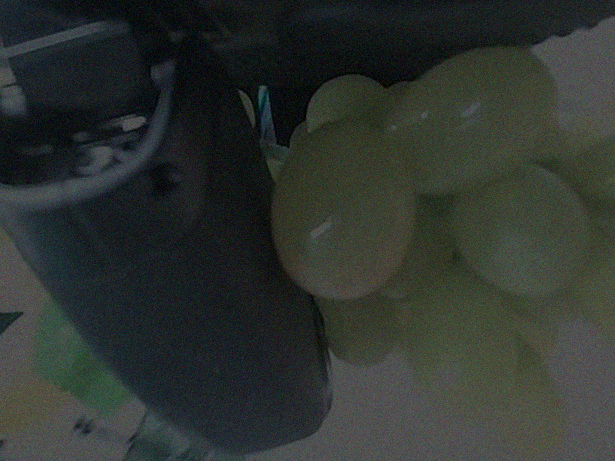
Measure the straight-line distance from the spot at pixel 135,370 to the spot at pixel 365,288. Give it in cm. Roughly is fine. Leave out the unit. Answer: 4
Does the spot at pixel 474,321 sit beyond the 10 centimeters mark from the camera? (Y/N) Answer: N
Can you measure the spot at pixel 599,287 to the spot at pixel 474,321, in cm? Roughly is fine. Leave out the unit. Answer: 2
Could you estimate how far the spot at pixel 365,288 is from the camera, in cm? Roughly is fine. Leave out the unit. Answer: 7
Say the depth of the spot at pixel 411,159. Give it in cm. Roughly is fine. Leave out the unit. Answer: 7
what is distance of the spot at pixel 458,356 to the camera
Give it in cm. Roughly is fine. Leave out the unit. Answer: 7
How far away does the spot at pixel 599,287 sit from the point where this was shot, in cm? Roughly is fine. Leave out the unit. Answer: 7
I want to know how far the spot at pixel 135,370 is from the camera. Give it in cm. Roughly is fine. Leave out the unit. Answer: 7
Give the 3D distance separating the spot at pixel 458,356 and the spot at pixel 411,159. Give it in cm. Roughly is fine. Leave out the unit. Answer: 3
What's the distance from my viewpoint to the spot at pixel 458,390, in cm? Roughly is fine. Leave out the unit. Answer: 7
